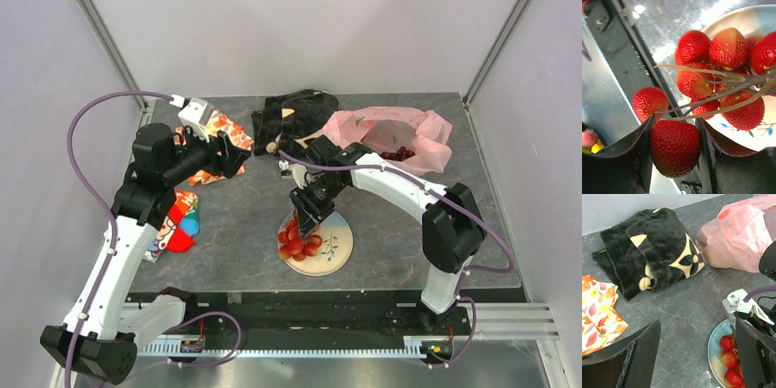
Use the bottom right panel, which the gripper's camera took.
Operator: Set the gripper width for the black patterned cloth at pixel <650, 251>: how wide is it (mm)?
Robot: 261 mm
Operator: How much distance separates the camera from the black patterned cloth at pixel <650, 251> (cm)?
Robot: 47.5 cm
